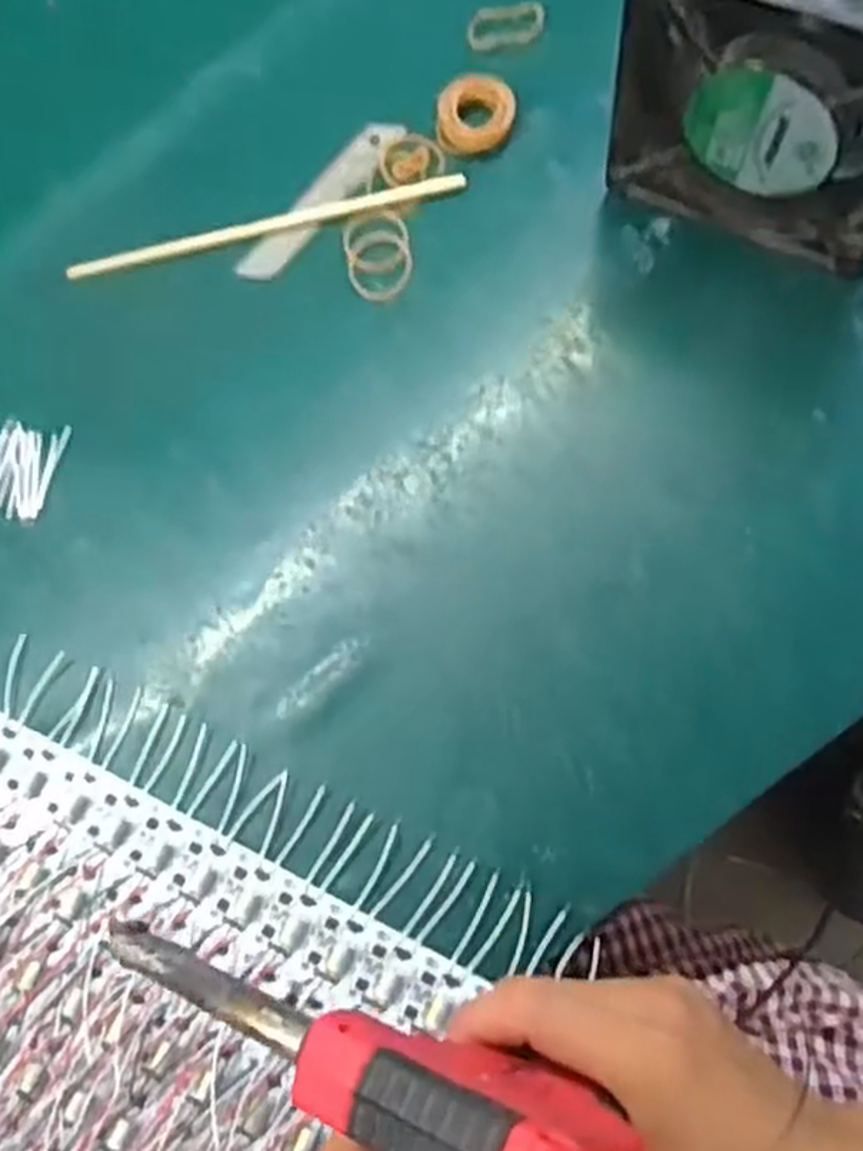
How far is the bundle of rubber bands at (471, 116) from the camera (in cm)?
48.1
